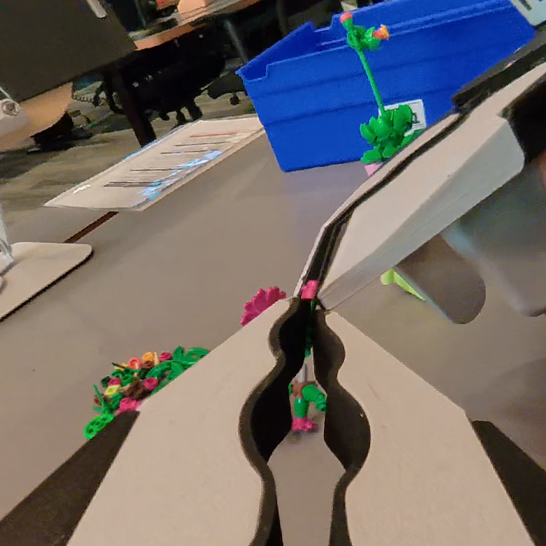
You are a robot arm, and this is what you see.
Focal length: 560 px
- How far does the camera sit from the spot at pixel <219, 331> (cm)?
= 36.8
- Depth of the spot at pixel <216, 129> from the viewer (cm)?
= 86.1
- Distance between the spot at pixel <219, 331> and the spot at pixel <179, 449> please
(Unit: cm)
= 28.4
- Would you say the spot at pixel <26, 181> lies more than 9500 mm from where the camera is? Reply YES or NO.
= NO
